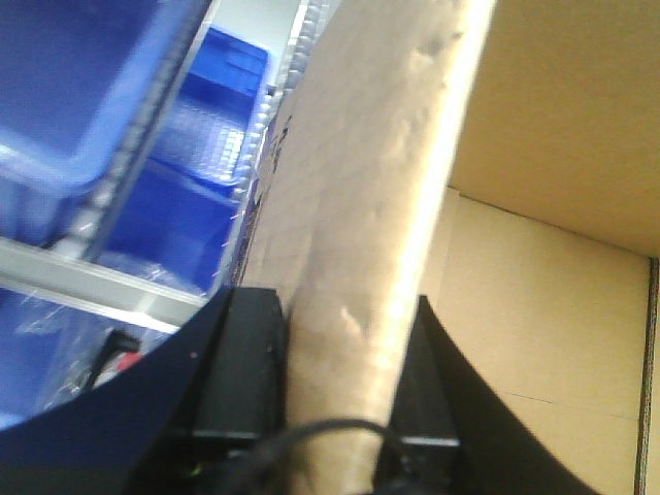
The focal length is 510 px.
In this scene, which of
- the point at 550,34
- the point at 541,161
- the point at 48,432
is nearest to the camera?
the point at 48,432

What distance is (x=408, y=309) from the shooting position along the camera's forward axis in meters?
0.075

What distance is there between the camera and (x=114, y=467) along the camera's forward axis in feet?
0.178

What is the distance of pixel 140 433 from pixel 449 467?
0.042 metres

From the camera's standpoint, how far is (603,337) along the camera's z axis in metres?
0.374

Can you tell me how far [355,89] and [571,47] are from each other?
0.124 metres

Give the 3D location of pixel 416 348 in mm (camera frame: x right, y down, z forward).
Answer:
(17, 22, 91)

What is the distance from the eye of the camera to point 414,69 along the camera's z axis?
86 mm

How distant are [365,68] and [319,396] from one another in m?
0.071

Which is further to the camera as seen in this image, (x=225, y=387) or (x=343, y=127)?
(x=343, y=127)

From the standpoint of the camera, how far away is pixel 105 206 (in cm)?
47.1

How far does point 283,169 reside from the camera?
0.206 meters

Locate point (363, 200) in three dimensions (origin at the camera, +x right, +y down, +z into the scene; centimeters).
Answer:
(0.8, -0.4, 8.8)

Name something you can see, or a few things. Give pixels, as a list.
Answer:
- metal rail (113, 283)

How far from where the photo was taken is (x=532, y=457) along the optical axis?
0.067 metres

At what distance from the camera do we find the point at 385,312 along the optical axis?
0.075 metres

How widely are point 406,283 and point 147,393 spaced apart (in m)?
0.040

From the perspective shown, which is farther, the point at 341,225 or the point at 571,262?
the point at 571,262
